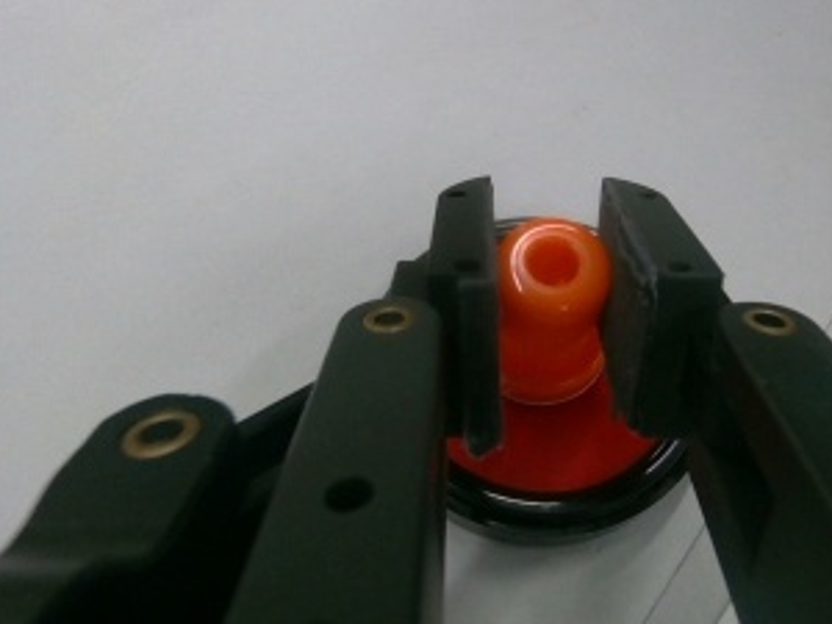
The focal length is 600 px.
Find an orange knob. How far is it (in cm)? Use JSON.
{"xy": [550, 256], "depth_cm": 9.6}
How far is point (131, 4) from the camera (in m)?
0.199
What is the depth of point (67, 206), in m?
0.150
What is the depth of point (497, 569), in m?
0.107
